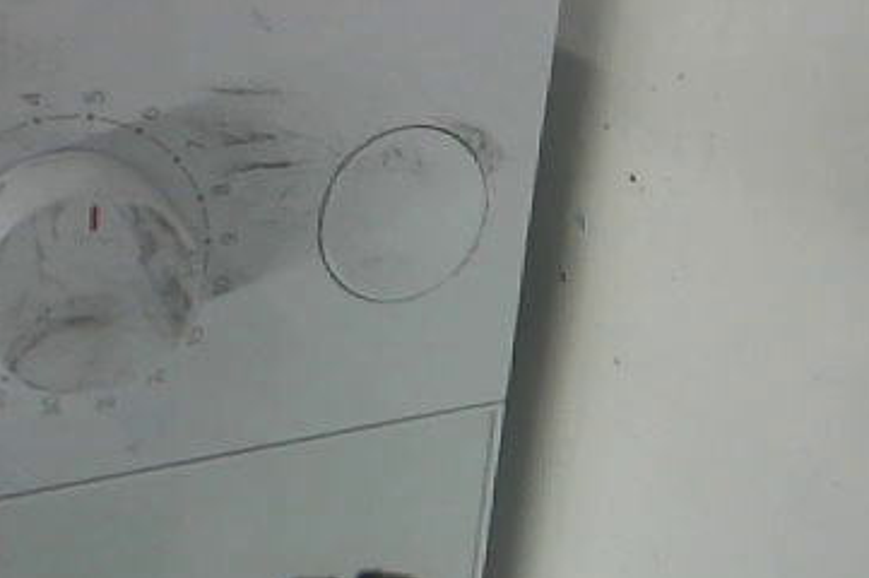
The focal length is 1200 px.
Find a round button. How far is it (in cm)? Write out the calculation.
Pixel: (405, 205)
Endpoints: (386, 303), (421, 126)
Span in pixels = √((421 - 386)² + (303 - 126)²) = 180 px
Physical span ≈ 3.5 cm
Depth = focal length × physical span / span in pixels = 1200 × 3.5 / 180 = 23.3 cm
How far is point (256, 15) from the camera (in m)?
0.20
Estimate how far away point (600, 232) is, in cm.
25.1
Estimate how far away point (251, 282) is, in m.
0.22
